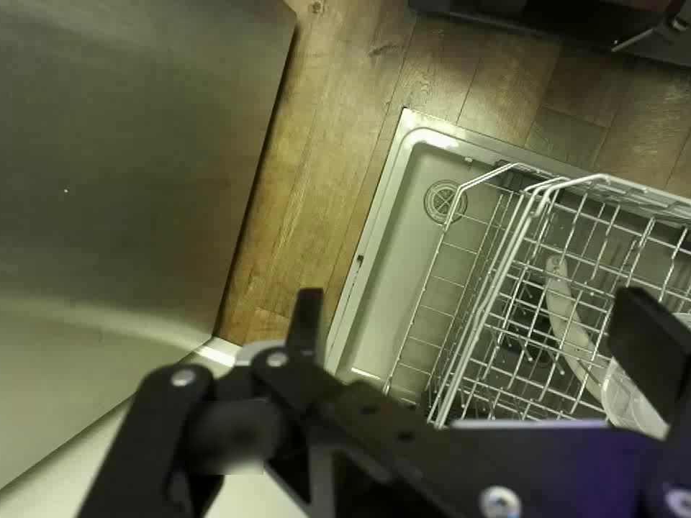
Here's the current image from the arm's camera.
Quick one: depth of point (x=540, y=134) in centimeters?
109.3 centimeters
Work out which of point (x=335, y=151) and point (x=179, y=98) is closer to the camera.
point (x=179, y=98)
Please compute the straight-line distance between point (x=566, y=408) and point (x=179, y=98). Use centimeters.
68.9 centimeters
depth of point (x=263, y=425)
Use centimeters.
11.6 centimeters
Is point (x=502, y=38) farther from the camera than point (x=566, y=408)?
yes
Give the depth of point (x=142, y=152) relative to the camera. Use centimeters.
71.4 centimeters
